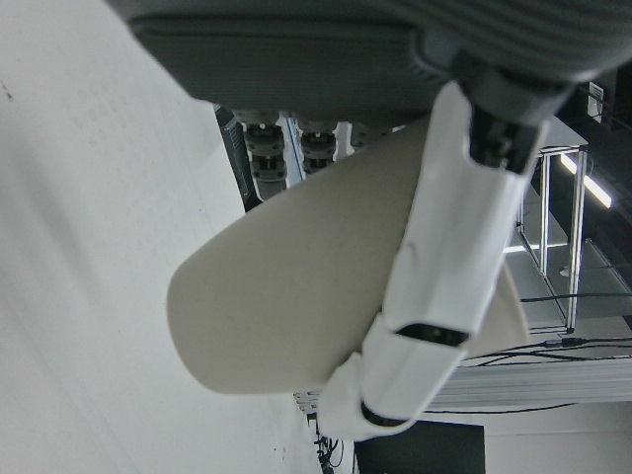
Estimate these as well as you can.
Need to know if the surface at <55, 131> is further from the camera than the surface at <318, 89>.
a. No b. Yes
b
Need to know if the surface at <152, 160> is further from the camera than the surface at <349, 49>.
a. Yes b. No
a
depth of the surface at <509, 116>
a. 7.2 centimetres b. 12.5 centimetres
a
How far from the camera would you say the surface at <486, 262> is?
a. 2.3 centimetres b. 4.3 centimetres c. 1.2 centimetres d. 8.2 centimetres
d
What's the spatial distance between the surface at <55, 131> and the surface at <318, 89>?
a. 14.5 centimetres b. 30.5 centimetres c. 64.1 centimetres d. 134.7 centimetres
b
